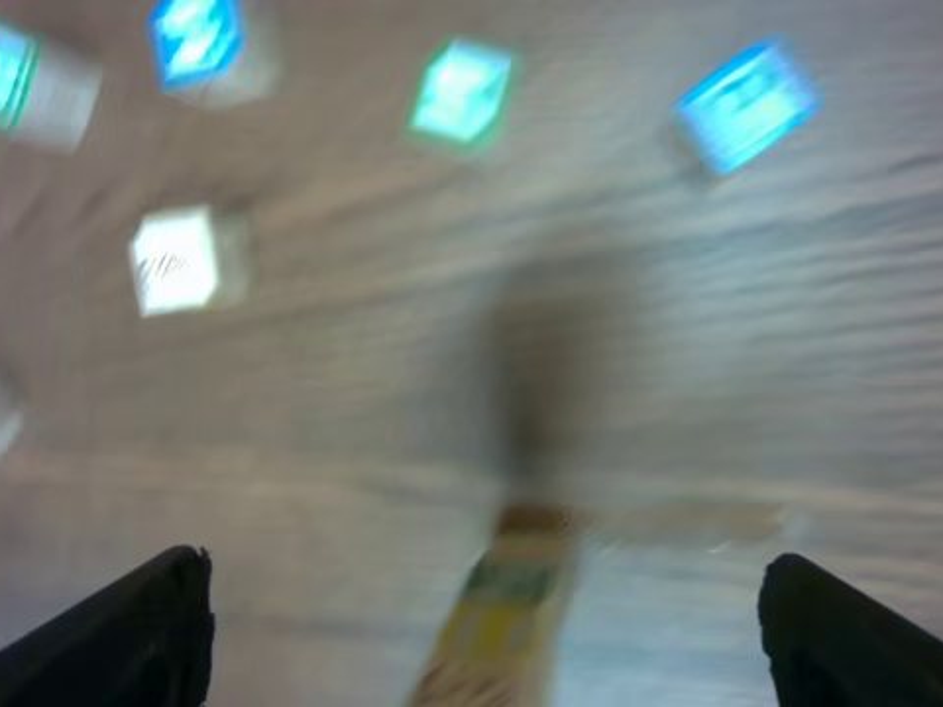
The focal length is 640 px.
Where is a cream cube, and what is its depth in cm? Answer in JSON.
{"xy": [189, 246], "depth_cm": 24.1}
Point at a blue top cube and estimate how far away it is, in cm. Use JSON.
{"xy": [753, 101], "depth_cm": 20.0}
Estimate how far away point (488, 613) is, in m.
0.198
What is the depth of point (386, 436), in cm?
26.8
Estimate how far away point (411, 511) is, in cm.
26.9
